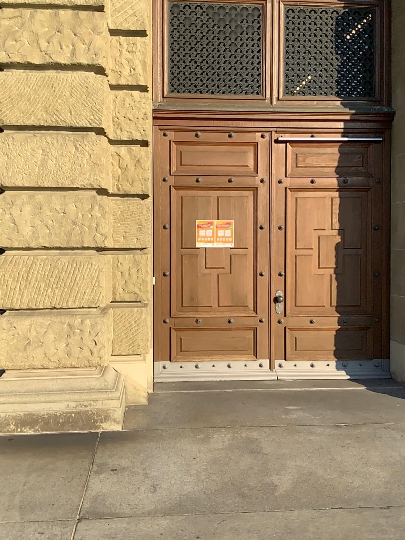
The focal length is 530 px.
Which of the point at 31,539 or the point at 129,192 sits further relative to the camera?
the point at 129,192

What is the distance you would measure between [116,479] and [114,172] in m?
2.57

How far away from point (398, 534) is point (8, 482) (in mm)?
2333

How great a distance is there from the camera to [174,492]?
3.27m

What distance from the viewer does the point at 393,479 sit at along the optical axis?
3.51 meters

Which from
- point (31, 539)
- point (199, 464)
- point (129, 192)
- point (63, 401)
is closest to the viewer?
point (31, 539)

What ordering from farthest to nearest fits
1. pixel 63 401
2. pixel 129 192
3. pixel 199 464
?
1. pixel 129 192
2. pixel 63 401
3. pixel 199 464

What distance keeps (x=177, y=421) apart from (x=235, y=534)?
1.81 m

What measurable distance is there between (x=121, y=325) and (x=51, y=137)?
174 centimetres

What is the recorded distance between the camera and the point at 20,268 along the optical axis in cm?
441

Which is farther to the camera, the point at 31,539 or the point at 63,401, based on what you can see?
the point at 63,401

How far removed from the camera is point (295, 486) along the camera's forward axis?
3.36m

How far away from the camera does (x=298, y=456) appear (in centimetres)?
384

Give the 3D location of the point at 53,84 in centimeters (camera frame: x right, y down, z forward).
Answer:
(-124, -155, 438)

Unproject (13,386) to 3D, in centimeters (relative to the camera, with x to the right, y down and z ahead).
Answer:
(-153, 94, 434)

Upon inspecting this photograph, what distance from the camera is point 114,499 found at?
3.19 metres

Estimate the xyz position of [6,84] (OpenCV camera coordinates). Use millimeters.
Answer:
(-1634, -1544, 4362)

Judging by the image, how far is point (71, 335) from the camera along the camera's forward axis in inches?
178

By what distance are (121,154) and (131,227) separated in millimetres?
684

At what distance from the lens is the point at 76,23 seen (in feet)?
14.5

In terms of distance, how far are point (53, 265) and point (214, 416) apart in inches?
75.4

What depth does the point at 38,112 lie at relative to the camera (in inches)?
173
